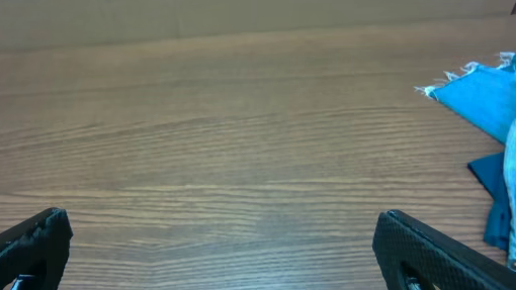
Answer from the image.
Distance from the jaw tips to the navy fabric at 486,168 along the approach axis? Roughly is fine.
9in.
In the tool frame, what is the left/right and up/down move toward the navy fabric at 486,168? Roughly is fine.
Right: 12in, down: 6in.
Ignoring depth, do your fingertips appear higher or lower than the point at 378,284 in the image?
Higher.
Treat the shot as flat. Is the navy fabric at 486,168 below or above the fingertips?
Above.
